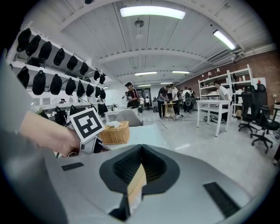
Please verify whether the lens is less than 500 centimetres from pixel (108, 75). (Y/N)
Y
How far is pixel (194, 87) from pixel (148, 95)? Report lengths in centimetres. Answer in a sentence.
Measured in 3D, the distance from pixel (194, 87) to pixel (148, 95) is 333 centimetres.
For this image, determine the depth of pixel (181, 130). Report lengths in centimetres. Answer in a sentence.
The photo places pixel (181, 130) at a depth of 170 centimetres.
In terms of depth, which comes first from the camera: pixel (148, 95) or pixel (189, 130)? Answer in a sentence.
Checking pixel (148, 95) against pixel (189, 130), the one with less depth is pixel (189, 130).
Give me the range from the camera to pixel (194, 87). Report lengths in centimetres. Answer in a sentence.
The estimated depth of pixel (194, 87) from the camera is 367 centimetres.
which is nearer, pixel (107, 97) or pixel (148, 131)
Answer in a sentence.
Of pixel (148, 131) and pixel (107, 97), the one nearer the lens is pixel (148, 131).
